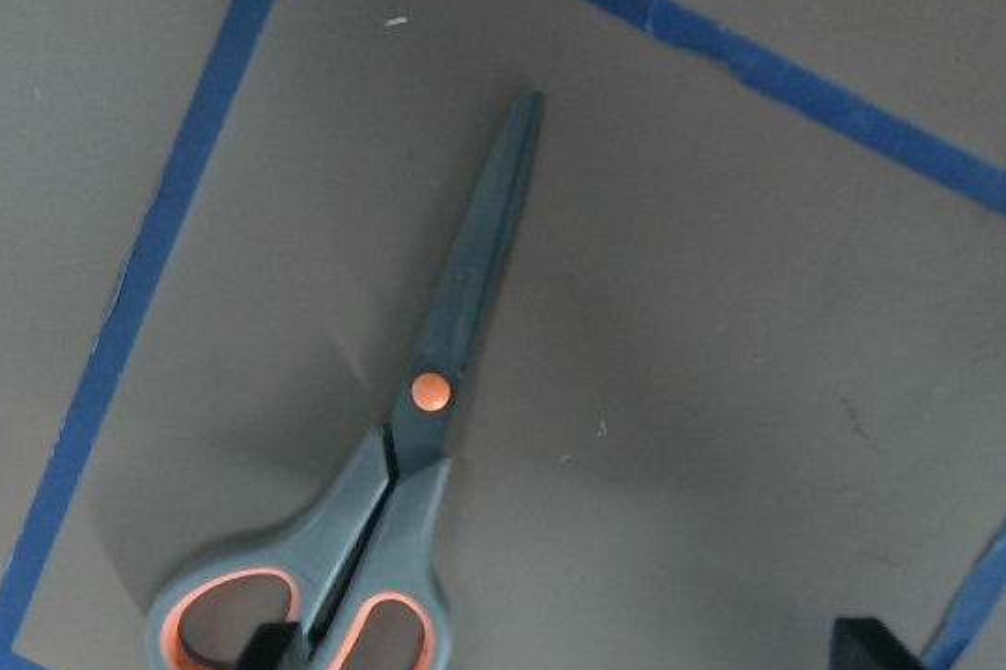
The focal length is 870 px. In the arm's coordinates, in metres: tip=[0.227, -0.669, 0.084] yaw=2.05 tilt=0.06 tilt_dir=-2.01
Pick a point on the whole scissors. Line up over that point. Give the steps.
Whole scissors: at (353, 555)
Spot straight below the gripper: (563, 516)
Offset right in the image: about -0.056 m
Offset up in the image: about -0.009 m
Image right, in the arm's axes = (cos(yaw), sin(yaw)) = (cos(2.05), sin(2.05)) = (-0.461, 0.887)
Image up, in the arm's axes = (-sin(yaw), cos(yaw)) = (-0.887, -0.461)
Move = offset right * image right + offset up * image up = -0.056 * (-0.461, 0.887) + (-0.009) * (-0.887, -0.461) = (0.034, -0.046) m
Target = tip + move = (0.227, -0.669) + (0.034, -0.046) = (0.261, -0.715) m
Distance to move = sqrt(0.034^2 + (-0.046)^2) = 0.057 m
Lined up already (within 0.02 m)? 0.057 >= 0.02, so no
